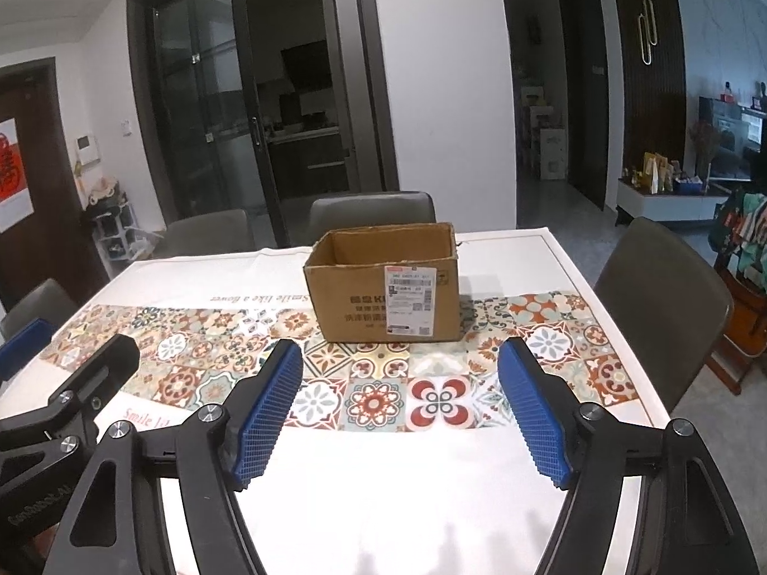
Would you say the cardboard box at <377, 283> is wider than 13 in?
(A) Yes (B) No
B
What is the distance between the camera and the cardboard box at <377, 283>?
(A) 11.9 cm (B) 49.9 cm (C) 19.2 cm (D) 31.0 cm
B
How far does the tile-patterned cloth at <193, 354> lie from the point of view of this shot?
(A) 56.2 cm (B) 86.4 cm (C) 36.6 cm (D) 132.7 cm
A
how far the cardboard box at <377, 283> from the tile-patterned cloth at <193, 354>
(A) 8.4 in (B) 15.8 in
B
